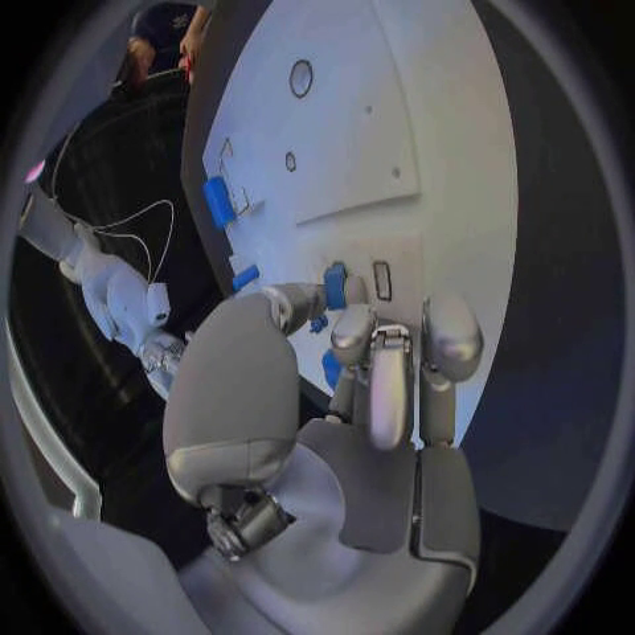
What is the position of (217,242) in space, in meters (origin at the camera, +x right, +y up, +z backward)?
(-0.247, 0.144, -0.377)

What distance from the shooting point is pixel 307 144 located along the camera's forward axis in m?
0.100

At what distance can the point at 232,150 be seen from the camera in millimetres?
145

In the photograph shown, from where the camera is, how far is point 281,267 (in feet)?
0.663

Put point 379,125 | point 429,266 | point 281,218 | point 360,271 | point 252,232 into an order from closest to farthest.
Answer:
1. point 379,125
2. point 429,266
3. point 360,271
4. point 281,218
5. point 252,232

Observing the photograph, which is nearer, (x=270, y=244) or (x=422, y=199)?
(x=422, y=199)

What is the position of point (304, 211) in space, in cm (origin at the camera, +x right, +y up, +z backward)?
(-1.2, 6.8, -13.3)

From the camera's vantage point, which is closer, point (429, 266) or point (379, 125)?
point (379, 125)

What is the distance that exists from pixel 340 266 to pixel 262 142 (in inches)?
4.44

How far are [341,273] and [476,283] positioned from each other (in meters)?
0.088

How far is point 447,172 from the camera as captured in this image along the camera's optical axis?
63 millimetres

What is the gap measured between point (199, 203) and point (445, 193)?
19.93 inches

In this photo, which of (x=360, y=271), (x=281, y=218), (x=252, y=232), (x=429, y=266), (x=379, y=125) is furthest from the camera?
(x=252, y=232)

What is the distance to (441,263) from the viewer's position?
0.283 feet

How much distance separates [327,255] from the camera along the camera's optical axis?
0.141 metres

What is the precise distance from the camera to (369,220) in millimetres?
107

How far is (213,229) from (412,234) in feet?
1.376

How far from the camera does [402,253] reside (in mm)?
96

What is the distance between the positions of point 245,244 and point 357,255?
198 mm

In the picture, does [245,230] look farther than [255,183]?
Yes

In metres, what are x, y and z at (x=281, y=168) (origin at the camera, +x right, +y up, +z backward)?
(-0.032, 0.097, -0.126)

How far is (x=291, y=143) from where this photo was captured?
0.107m
